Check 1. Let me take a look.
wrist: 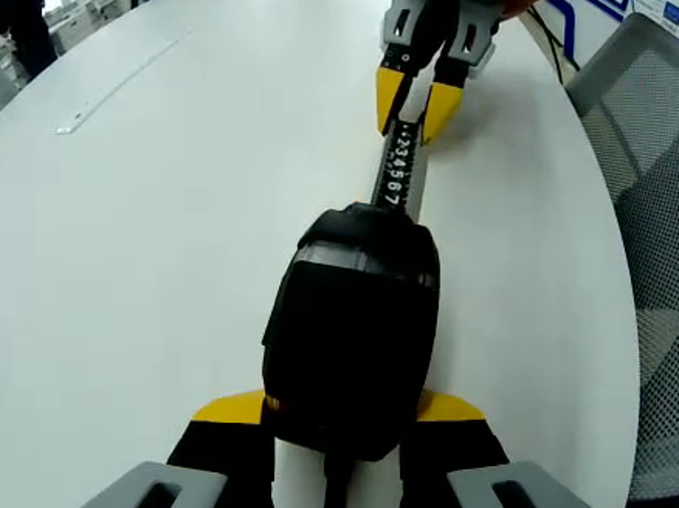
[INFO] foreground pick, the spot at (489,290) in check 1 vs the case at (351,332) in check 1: case at (351,332) in check 1
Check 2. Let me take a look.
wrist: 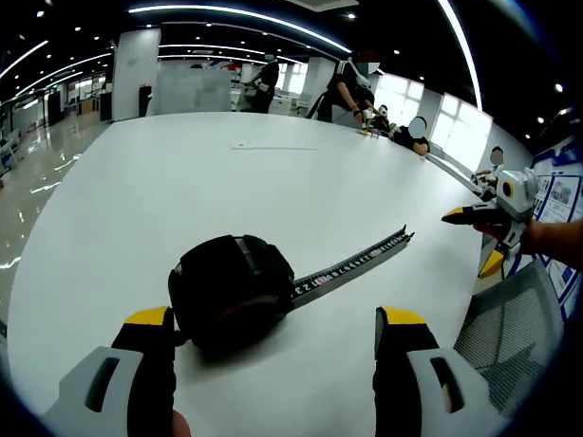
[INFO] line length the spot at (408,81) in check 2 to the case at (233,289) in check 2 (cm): 690
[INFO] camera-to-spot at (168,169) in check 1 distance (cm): 23
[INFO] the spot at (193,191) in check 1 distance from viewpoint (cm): 21
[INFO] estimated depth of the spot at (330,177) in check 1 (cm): 21
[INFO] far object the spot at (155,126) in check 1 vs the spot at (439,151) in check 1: spot at (155,126) in check 1
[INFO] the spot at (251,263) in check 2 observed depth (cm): 11
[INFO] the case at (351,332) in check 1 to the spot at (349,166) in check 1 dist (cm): 17
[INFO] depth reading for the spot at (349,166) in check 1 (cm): 22
